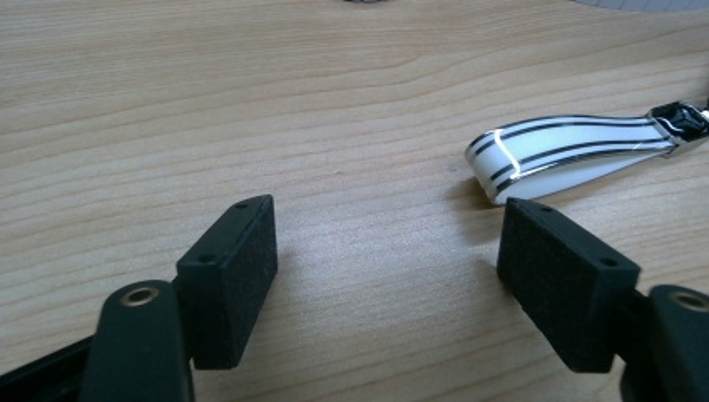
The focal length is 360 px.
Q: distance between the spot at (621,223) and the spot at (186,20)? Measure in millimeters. About 190 mm.
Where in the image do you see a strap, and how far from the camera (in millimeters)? (571,151), 104 mm
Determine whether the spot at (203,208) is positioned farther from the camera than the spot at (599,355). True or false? True.
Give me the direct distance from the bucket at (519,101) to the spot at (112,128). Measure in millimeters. I can't tell, because I don't see any bucket.
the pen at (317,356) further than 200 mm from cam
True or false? This image doesn't seem to have a pen in it.
